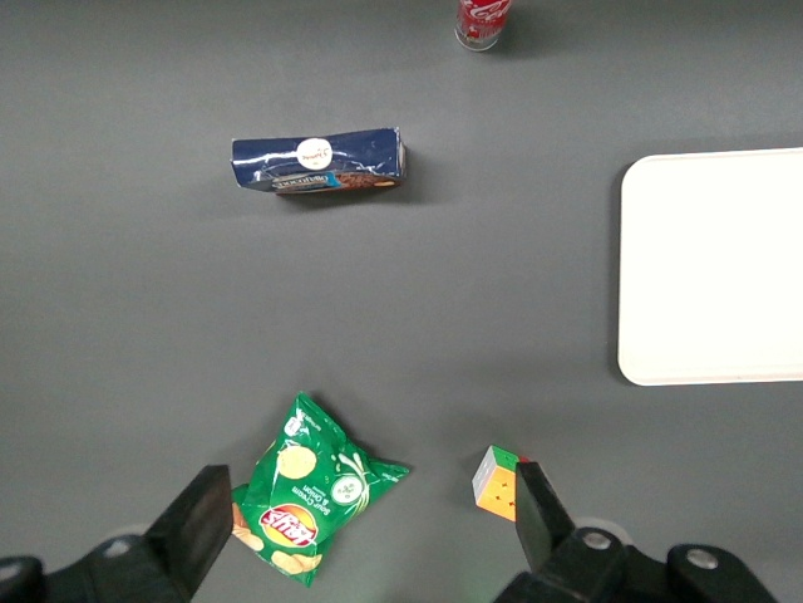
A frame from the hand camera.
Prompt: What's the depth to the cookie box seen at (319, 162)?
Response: 43.4 cm

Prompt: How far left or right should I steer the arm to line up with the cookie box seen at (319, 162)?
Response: left by 6.3 cm

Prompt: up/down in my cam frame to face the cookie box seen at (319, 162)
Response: up

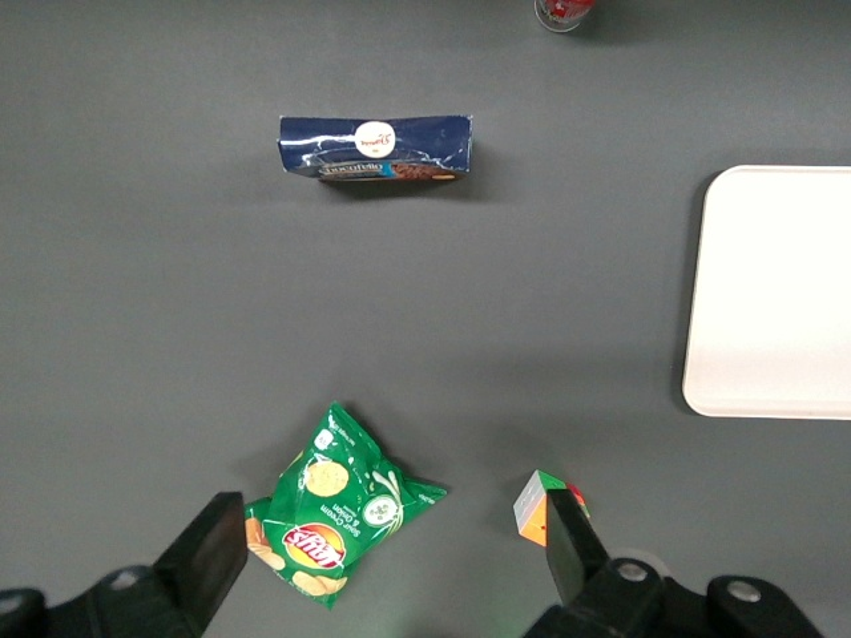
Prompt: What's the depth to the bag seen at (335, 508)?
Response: 54.6 cm

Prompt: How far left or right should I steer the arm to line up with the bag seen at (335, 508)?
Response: left by 8.5 cm

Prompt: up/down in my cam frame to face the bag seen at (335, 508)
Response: down

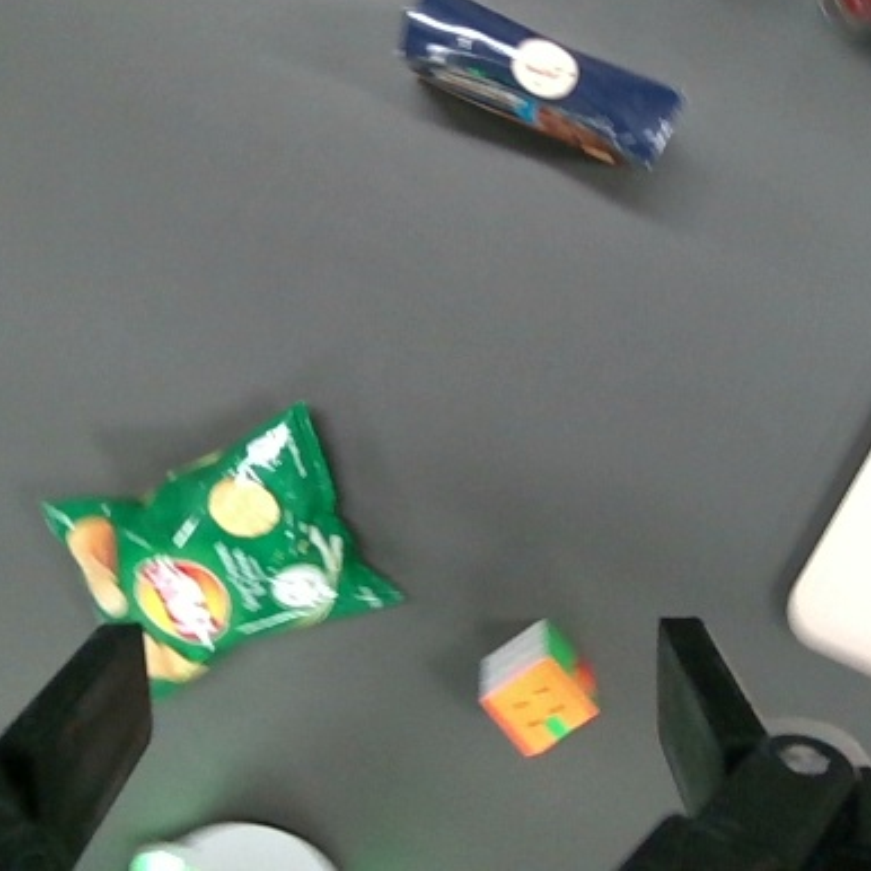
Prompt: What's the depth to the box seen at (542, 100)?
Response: 47.0 cm

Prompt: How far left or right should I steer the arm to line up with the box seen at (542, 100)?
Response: right by 5.9 cm

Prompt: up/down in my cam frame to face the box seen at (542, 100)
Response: up

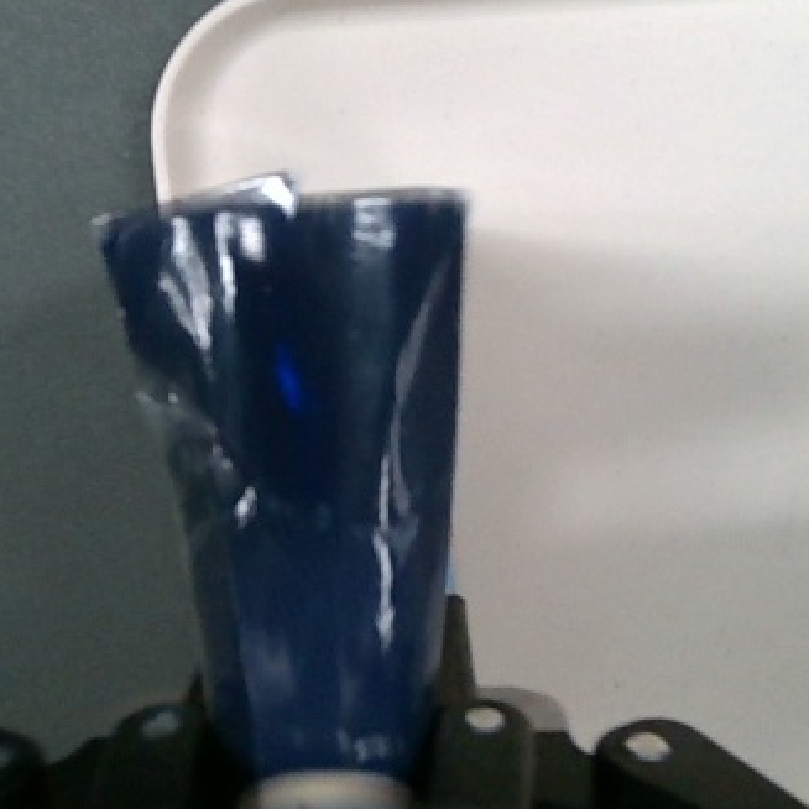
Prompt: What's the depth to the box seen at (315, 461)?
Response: 11.7 cm

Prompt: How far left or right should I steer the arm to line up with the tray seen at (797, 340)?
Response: right by 9.9 cm

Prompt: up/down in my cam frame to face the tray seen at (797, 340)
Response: up

